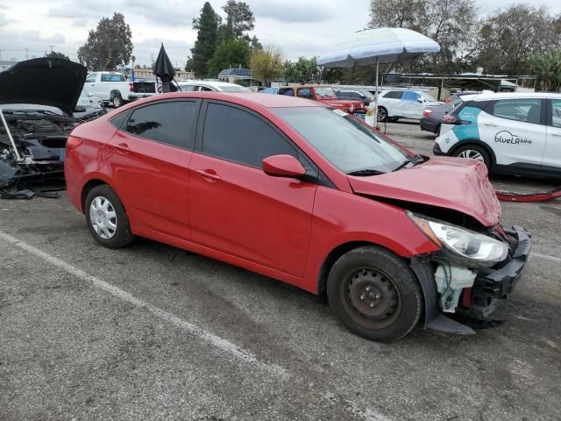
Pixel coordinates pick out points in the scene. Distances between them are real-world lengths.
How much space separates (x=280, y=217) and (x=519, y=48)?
195 feet

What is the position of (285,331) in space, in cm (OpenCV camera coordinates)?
(3, 84, 315)

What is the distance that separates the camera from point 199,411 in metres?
2.37

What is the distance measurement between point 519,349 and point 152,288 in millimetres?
2739

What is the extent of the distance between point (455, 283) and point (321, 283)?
888 millimetres

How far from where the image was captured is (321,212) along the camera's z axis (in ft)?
9.97

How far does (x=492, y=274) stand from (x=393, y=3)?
2071 inches

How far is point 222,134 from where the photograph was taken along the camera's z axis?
3633 mm

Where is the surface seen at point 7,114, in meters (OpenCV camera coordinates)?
(-4.19, -1.47, 7.02)

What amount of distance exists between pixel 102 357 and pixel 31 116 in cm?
571

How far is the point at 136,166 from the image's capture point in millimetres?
4023

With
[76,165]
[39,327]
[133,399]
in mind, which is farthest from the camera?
[76,165]

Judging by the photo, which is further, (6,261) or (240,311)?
(6,261)

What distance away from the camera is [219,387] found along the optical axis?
2557 mm

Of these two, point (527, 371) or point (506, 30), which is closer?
point (527, 371)

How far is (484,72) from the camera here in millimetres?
53625

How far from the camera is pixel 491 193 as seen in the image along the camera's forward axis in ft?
11.6

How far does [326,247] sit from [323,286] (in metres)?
0.33

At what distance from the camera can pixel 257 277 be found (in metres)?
3.99

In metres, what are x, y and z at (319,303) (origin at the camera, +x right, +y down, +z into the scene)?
(0.30, 0.73, 3.57)

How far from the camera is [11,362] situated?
273cm

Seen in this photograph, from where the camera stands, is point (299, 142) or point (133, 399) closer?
point (133, 399)

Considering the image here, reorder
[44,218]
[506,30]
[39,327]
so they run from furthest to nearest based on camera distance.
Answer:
1. [506,30]
2. [44,218]
3. [39,327]
